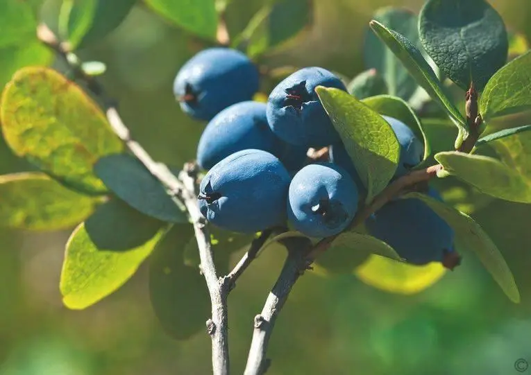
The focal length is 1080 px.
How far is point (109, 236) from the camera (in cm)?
16.0
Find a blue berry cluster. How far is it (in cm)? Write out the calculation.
Pixel: (282, 162)
Edge pixels: (173, 85), (446, 256)
Size in pixels = √((446 − 173)² + (256 − 85)²) = 322 px
True size ≈ 4.2 cm
Depth = focal length × true size ÷ size in pixels = 1080 × 4.2 ÷ 322 = 14.1 cm
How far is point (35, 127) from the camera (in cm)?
16.5
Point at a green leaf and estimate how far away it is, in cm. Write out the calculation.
Pixel: (421, 73)
Edge pixels: (375, 21), (467, 133)
Size in pixels = √((467 − 375)² + (133 − 21)²) = 145 px
True size ≈ 1.8 cm
Depth = focal length × true size ÷ size in pixels = 1080 × 1.8 ÷ 145 = 13.4 cm
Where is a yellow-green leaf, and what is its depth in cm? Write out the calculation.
Pixel: (474, 242)
Edge pixels: (418, 193), (518, 301)
Size in pixels = √((518 − 418)² + (301 − 193)²) = 147 px
True size ≈ 1.9 cm
Depth = focal length × true size ÷ size in pixels = 1080 × 1.9 ÷ 147 = 14.0 cm
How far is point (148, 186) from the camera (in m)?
0.161
